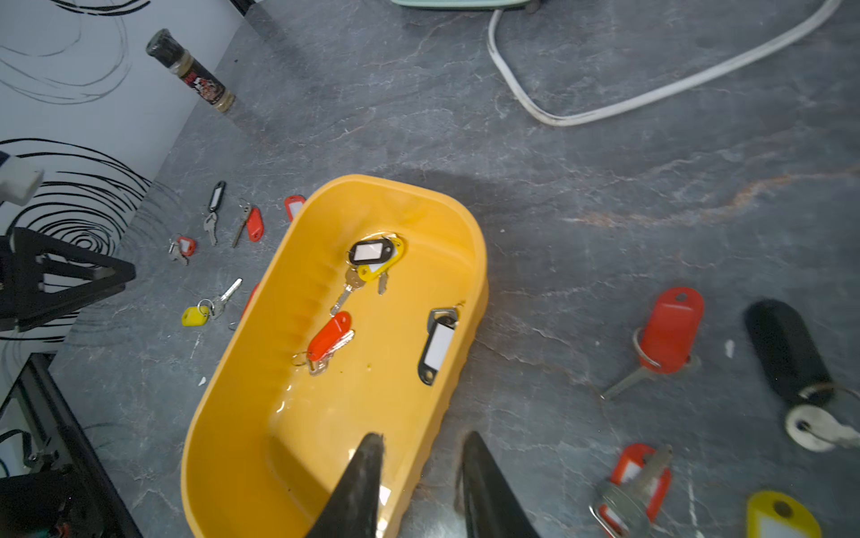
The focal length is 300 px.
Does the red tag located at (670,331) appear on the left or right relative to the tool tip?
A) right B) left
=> A) right
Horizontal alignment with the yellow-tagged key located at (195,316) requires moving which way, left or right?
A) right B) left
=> B) left
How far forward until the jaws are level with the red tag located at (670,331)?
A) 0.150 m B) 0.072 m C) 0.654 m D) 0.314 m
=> B) 0.072 m
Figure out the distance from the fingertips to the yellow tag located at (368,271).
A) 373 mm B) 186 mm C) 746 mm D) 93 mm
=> B) 186 mm
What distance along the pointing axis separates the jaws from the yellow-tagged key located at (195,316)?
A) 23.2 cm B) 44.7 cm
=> A) 23.2 cm
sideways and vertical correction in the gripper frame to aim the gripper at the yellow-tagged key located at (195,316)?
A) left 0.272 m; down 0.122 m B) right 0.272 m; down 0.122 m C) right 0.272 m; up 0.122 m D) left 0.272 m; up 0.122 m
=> A) left 0.272 m; down 0.122 m
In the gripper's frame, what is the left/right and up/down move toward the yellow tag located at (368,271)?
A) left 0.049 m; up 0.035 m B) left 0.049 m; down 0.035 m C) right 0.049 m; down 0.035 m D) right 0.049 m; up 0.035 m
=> B) left 0.049 m; down 0.035 m
